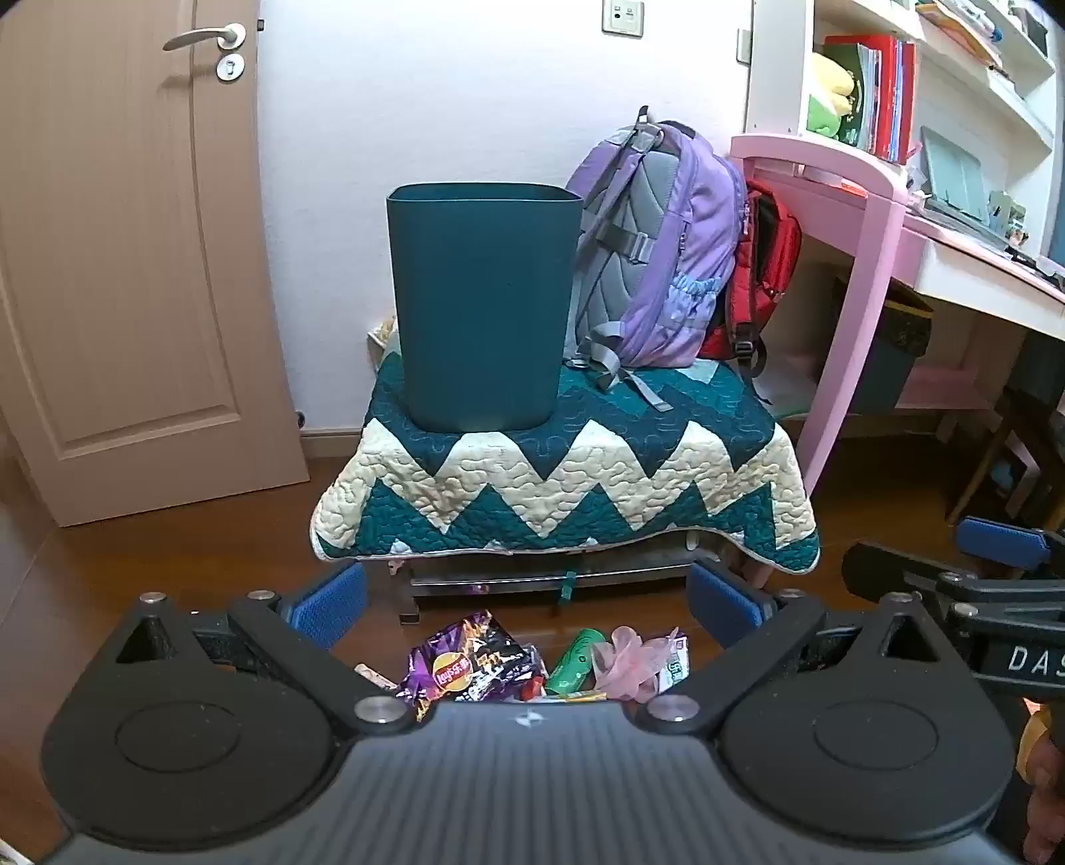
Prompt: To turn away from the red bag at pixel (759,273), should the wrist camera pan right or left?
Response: left

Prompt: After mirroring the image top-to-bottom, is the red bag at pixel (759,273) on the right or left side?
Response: right

